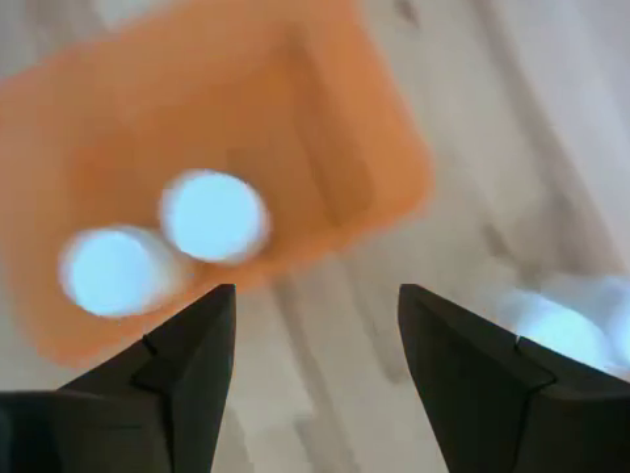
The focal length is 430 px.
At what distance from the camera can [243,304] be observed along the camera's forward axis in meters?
0.242

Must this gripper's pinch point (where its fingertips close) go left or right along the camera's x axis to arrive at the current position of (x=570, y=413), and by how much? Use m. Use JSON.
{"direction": "right", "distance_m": 0.028}

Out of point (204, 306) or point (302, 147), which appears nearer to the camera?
point (204, 306)

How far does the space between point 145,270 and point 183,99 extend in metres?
0.120

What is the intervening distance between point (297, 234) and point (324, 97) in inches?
3.18

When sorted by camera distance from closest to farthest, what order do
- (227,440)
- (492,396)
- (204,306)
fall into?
(492,396) < (204,306) < (227,440)

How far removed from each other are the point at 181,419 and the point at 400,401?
7.89 inches

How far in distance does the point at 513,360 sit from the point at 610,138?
0.243 meters

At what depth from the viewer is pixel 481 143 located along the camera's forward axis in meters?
0.251

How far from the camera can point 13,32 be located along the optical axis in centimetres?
24.4

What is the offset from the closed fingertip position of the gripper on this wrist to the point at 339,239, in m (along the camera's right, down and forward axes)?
(0.010, -0.017, 0.136)

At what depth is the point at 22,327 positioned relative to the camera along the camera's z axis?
0.778 ft

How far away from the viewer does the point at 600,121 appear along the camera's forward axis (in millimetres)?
254

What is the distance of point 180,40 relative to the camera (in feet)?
0.813

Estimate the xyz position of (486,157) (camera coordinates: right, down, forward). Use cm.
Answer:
(9.7, -4.5, 25.1)

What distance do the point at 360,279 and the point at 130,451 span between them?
0.662 feet

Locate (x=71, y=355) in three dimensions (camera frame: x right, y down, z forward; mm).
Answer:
(-141, 69, 237)

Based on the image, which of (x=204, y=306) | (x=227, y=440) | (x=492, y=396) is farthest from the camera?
(x=227, y=440)

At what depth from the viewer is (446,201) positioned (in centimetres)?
24.9

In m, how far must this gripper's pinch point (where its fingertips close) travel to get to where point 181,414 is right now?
0.051

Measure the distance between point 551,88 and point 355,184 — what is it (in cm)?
12.7

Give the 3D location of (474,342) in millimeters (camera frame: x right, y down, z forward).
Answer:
(27, 18, 75)

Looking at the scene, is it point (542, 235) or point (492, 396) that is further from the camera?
point (542, 235)

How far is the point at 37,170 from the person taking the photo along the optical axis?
0.241m

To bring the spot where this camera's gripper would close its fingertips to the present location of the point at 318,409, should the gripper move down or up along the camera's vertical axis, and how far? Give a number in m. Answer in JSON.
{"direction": "down", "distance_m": 0.079}

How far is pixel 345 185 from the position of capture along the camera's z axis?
0.811 ft
